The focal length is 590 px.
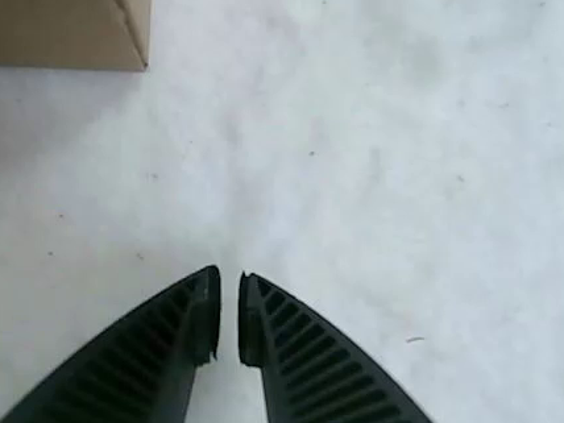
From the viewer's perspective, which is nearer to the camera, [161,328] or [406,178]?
[161,328]

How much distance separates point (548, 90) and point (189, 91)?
3.78 inches

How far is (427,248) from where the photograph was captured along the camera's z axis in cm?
15.6

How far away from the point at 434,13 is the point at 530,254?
69 millimetres

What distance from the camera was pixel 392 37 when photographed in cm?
16.1

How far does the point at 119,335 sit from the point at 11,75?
0.079 metres

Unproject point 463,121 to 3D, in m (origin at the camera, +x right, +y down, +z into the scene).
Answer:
(0.048, -0.024, 0.161)

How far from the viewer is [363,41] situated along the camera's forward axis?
0.524 feet

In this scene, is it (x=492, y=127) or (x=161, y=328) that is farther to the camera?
(x=492, y=127)

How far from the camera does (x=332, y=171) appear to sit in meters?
0.156

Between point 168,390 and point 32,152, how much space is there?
0.257ft

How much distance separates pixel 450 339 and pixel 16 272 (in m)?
0.111

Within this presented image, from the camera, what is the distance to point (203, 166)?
0.152 meters

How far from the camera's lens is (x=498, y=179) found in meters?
0.160

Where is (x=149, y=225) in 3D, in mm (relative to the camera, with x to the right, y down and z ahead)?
(-33, 4, 149)

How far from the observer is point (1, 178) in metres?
0.146

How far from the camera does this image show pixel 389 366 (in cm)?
15.3

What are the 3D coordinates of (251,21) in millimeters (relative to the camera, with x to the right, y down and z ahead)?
(-8, -50, 157)

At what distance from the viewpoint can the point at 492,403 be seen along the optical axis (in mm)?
154

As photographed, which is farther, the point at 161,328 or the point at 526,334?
the point at 526,334
